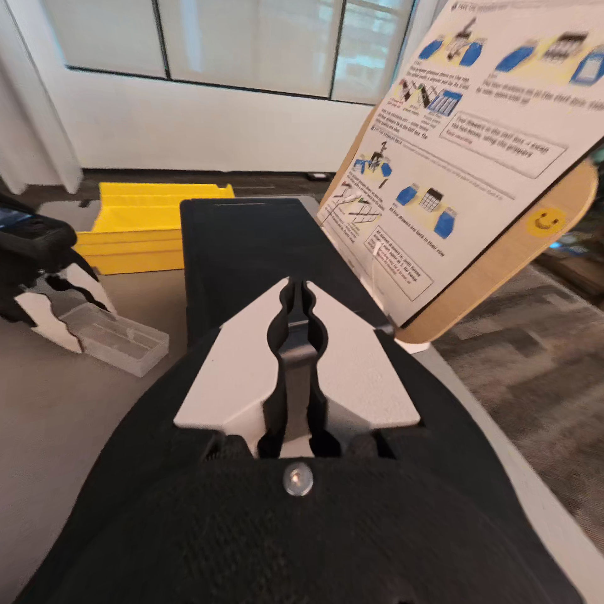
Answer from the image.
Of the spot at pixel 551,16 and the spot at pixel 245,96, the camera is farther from the spot at pixel 245,96.
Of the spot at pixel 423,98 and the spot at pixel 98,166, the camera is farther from the spot at pixel 98,166.
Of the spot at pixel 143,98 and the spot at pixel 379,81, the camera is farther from the spot at pixel 379,81.
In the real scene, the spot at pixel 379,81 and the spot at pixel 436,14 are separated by 0.65m, point to point.
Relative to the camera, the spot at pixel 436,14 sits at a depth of 2.40m.
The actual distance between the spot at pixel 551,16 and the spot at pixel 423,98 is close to 0.12m.
